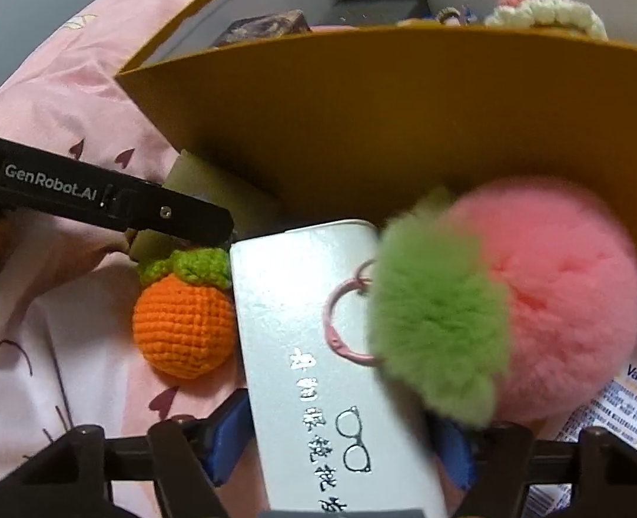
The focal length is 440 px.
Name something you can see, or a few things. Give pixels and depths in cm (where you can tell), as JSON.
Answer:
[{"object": "white glasses case", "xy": [333, 372]}, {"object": "pink-green pompom", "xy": [521, 302], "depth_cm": 10.2}]

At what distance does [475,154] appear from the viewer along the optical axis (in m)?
0.137

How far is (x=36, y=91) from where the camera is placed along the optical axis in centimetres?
26.1

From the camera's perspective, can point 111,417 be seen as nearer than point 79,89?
Yes

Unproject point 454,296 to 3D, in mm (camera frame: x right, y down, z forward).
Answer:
(35, 9, 108)

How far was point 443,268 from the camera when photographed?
0.113 metres

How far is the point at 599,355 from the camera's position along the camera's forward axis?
9.8 centimetres

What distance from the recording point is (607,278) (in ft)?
0.325

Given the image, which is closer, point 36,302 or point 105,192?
point 105,192

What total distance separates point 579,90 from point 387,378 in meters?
0.097

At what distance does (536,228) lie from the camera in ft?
0.355

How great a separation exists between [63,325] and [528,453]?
19.2cm

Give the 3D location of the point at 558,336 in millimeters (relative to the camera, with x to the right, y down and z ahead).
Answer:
(61, 19, 99)

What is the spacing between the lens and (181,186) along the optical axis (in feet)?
0.717

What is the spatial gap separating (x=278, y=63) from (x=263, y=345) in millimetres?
99

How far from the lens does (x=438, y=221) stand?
0.406 feet

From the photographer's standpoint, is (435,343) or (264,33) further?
(264,33)

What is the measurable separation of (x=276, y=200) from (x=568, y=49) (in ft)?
0.575
